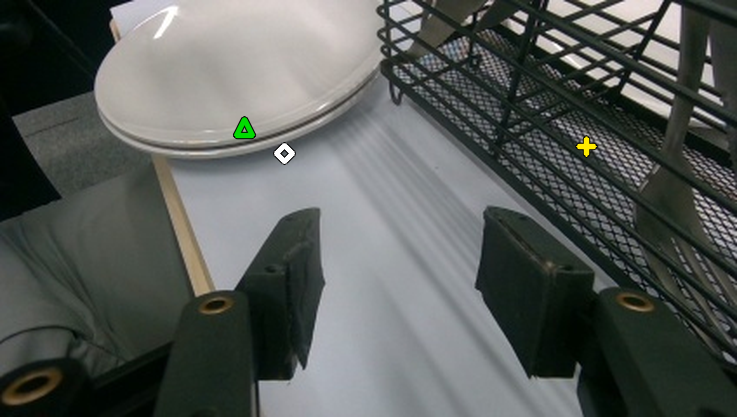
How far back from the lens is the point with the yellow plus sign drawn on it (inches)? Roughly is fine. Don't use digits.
Eight inches

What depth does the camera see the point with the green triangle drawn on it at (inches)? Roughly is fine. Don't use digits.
Eight inches

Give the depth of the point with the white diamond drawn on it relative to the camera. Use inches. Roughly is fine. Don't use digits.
Nine inches

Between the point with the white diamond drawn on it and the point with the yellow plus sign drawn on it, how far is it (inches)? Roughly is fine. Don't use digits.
Seven inches

